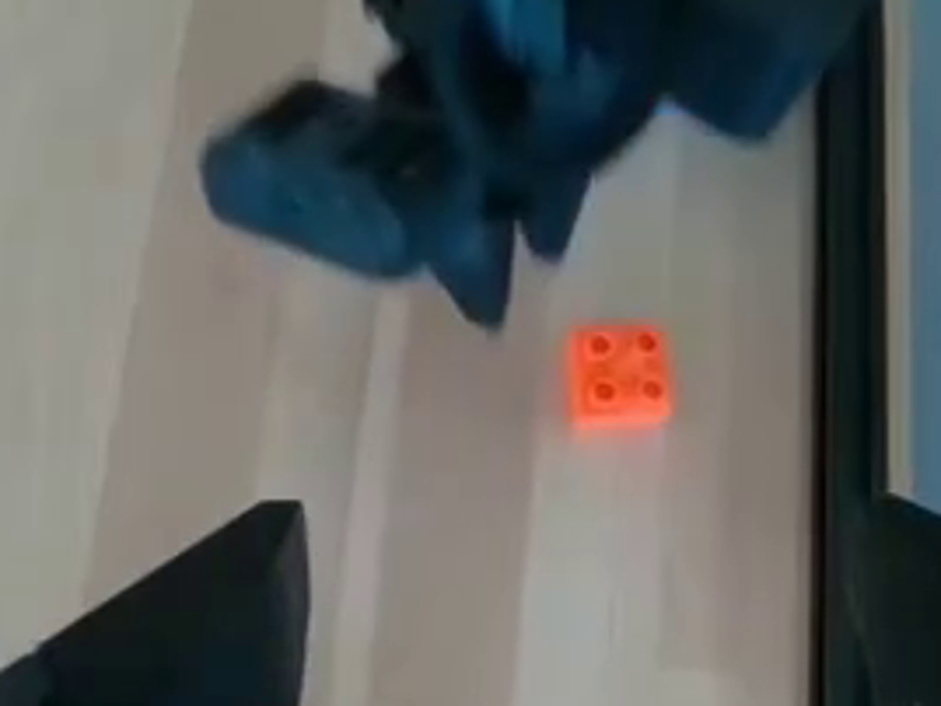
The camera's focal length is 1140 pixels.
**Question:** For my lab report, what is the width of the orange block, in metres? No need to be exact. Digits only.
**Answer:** 0.03

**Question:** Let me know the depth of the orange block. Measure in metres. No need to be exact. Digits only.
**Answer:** 0.39

